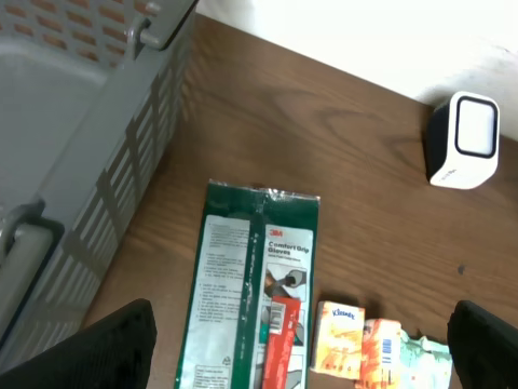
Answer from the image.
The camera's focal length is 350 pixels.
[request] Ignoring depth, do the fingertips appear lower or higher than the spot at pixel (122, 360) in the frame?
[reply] higher
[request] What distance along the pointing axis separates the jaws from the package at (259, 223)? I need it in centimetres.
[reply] roughly 29.5 cm
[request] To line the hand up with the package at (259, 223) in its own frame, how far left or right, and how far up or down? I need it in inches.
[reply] 1.9 in left, 5.7 in down
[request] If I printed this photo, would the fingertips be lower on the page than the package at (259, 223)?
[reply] yes
